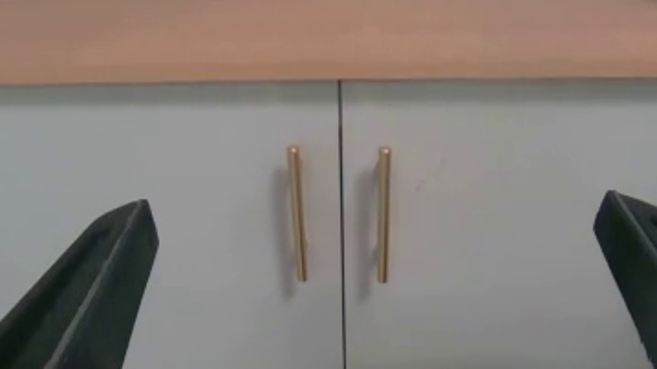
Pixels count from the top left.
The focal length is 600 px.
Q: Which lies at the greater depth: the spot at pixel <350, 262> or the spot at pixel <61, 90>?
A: spot at pixel <350, 262>
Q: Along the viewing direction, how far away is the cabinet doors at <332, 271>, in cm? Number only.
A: 62.3
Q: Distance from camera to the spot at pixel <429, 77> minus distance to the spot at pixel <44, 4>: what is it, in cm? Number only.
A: -23.1
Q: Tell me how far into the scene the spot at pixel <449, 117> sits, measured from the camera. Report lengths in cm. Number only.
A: 52.8
